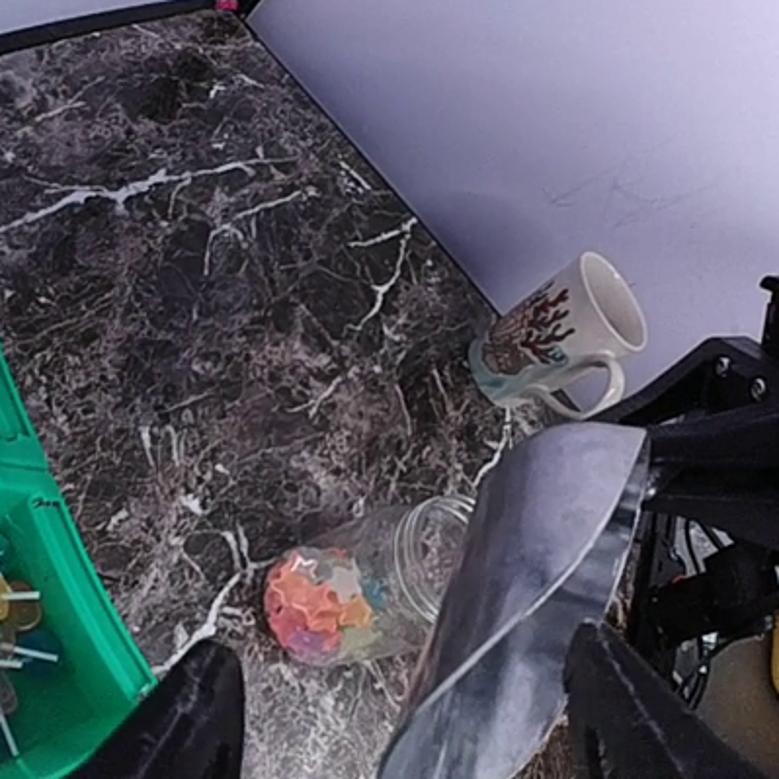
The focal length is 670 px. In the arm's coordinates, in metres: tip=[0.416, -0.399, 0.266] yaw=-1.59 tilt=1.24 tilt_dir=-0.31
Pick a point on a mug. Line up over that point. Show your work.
Mug: at (584, 321)
Where the gripper would land: (49, 713)
Error right in the picture ≈ 0.292 m
Error up in the picture ≈ 0.307 m
Picture right, in the arm's axes = (cos(yaw), sin(yaw)) = (cos(-1.59), sin(-1.59)) = (-0.019, -1.000)
Picture up, in the arm's axes = (-sin(yaw), cos(yaw)) = (1.000, -0.019)
Move = error right × picture right + error up × picture up = 0.292 × (-0.019, -1.000) + 0.307 × (1.000, -0.019) = (0.301, -0.298) m
Target = tip + move = (0.416, -0.399) + (0.301, -0.298) = (0.717, -0.697) m
Distance to move = √(0.301² + (-0.298)²) = 0.424 m
Lined up before the move (within 0.02 m)? 0.424 ≥ 0.02, so no
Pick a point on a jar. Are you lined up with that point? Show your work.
Jar: at (354, 594)
Where the gripper would land: (49, 713)
Error right in the picture ≈ 0.121 m
Error up in the picture ≈ 0.077 m
Picture right, in the arm's axes = (cos(yaw), sin(yaw)) = (cos(-1.59), sin(-1.59)) = (-0.019, -1.000)
Picture up, in the arm's axes = (-sin(yaw), cos(yaw)) = (1.000, -0.019)
Move = error right × picture right + error up × picture up = 0.121 × (-0.019, -1.000) + 0.077 × (1.000, -0.019) = (0.075, -0.122) m
Target = tip + move = (0.416, -0.399) + (0.075, -0.122) = (0.491, -0.521) m
Distance to move = √(0.075² + (-0.122)²) = 0.143 m
Lined up (within 0.02 m)? 0.143 ≥ 0.02, so no
